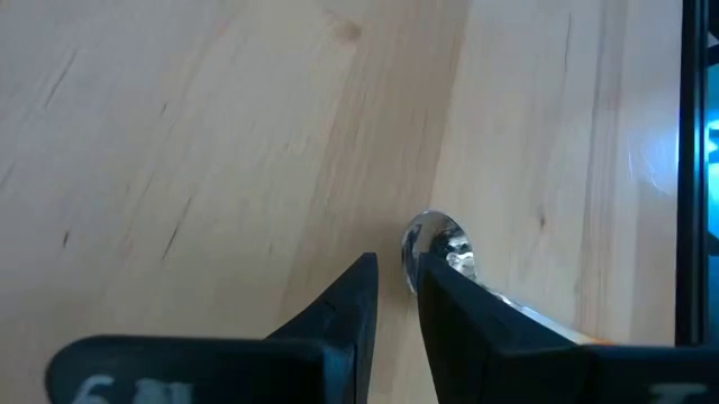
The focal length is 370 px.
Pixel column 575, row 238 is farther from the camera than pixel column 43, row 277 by 0.095 m.
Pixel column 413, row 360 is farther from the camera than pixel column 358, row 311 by 0.062 m.
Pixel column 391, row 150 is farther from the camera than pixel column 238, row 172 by 0.027 m.
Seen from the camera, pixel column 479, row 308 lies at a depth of 0.070 m.
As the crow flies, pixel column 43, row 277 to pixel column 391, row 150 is 0.109 m.
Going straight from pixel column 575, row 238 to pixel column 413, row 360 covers 0.110 m.
